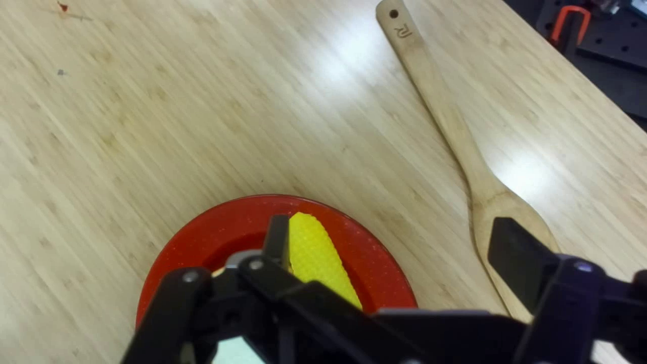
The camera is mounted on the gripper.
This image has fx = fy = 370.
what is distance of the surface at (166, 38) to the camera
353 mm

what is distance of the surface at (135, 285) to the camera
354 mm

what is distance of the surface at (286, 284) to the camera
101 mm

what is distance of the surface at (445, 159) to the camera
316 mm

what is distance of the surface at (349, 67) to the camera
328 mm

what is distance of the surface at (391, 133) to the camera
323 mm

